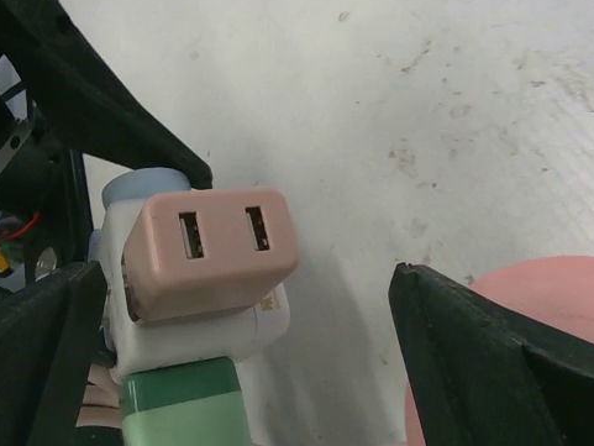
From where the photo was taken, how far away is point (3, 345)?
89 millimetres

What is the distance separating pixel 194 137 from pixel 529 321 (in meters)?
0.288

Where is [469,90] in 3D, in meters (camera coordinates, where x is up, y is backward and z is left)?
(0.059, -0.245, -0.077)

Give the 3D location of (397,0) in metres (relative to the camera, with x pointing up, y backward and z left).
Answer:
(0.117, -0.283, -0.052)

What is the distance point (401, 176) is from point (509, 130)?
50 mm

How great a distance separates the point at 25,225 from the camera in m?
0.443

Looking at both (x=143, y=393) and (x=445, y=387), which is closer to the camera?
(x=445, y=387)

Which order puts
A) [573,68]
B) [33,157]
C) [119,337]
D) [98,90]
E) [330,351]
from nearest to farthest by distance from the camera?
[119,337] → [98,90] → [573,68] → [330,351] → [33,157]

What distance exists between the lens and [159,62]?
16.04 inches

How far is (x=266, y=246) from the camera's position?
148 mm

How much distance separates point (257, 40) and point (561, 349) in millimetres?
299

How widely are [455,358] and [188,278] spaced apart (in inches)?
2.67

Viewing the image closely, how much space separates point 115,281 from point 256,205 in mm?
56

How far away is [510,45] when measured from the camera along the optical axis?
0.239 metres

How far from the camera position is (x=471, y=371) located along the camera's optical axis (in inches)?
3.98

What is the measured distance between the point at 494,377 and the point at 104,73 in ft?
0.546

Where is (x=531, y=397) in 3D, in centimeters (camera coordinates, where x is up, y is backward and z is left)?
(-2.5, -8.1, -3.4)

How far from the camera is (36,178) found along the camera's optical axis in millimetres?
424

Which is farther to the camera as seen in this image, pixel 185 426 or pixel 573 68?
pixel 573 68

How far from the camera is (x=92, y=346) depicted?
139 millimetres

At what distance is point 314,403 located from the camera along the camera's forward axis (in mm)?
250

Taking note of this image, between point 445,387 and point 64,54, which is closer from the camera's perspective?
point 445,387

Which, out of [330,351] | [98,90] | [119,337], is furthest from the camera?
[330,351]
